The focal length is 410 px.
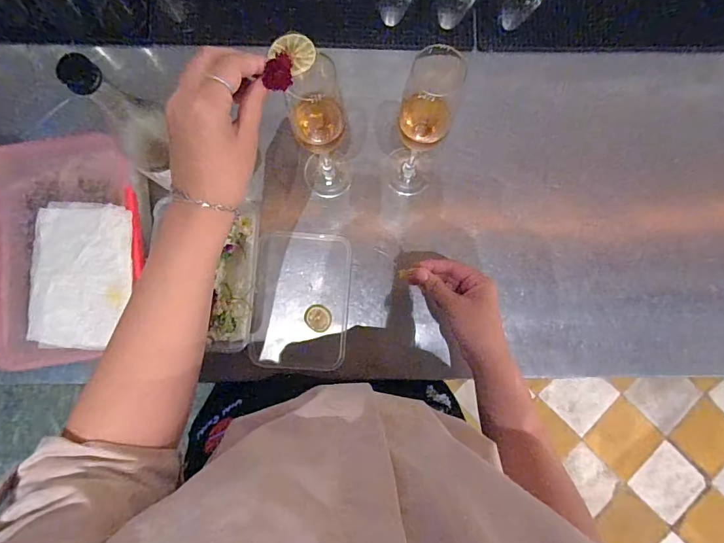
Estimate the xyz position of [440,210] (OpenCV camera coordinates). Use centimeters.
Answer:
(10.8, -8.2, 56.1)

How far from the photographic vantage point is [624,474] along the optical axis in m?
1.205

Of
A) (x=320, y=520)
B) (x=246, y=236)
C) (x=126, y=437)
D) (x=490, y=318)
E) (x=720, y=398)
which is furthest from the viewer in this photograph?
(x=720, y=398)

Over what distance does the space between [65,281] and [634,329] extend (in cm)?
69.4

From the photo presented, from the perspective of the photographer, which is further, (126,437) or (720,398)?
(720,398)

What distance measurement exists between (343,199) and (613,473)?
1.215 metres

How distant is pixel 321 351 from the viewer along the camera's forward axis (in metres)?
0.532

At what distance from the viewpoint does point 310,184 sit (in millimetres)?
563

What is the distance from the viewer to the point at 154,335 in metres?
0.310

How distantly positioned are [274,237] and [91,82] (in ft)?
0.825

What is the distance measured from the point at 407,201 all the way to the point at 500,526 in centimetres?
41.7

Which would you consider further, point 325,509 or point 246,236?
point 246,236

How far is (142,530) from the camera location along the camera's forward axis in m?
0.208

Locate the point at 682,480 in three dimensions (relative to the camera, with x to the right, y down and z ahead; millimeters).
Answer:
(955, 622, 1189)

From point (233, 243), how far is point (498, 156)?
36.9cm

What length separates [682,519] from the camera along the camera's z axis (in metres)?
1.186

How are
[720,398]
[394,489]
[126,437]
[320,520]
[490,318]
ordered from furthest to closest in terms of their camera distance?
[720,398]
[490,318]
[126,437]
[394,489]
[320,520]

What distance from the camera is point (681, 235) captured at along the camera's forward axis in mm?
549

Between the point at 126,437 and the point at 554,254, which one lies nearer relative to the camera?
the point at 126,437

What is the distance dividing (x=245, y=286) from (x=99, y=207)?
179 mm

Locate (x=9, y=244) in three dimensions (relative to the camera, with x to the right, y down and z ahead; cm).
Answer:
(-40.2, -3.1, 47.9)

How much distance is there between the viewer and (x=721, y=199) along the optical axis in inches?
22.22

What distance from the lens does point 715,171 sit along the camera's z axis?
57.3 centimetres
